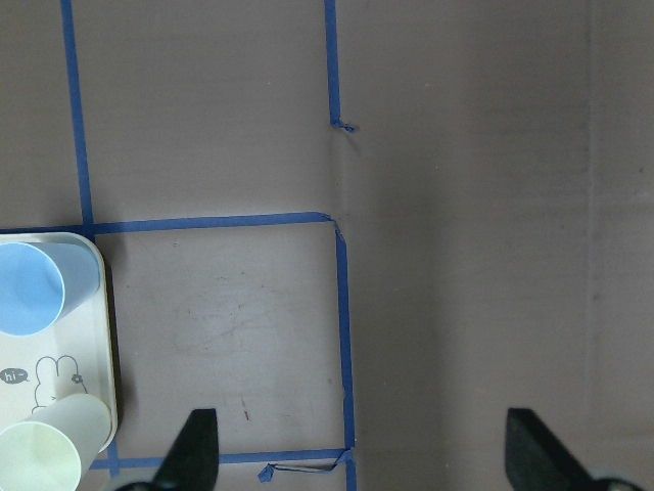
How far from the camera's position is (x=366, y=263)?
458mm

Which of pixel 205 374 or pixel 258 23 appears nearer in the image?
pixel 258 23

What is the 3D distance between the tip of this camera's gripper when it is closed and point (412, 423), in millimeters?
346

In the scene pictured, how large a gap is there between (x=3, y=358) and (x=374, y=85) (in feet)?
1.48

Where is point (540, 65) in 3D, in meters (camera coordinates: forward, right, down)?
(0.437, 0.193, -0.166)

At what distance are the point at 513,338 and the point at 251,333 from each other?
0.26 m

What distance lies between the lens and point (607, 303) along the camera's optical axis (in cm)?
46.4

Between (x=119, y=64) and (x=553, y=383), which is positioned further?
(x=553, y=383)

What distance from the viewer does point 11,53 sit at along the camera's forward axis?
0.43 metres

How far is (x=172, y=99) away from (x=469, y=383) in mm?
397

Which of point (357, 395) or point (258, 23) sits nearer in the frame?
point (258, 23)

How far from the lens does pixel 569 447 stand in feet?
1.58

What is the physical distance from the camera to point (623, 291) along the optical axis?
18.21 inches

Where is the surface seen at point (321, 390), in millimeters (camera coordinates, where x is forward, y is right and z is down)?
(472, -10, 145)

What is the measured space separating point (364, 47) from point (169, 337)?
0.33 meters

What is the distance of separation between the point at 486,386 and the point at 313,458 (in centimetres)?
19.0

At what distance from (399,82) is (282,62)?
10.9 cm

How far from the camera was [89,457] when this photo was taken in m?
0.42

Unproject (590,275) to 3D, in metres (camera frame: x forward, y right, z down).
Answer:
(0.461, 0.253, 0.030)

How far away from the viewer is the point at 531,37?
0.43 metres

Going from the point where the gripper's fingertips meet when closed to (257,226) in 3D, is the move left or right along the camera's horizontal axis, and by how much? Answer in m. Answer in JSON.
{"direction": "left", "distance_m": 0.083}

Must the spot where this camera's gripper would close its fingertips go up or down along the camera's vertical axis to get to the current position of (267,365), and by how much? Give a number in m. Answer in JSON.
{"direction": "down", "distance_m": 0.061}

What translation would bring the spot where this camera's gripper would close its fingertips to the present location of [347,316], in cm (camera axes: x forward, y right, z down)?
(30.4, 0.4, 1.2)

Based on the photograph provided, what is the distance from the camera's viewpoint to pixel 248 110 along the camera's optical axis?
44.1 cm

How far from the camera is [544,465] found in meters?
0.12
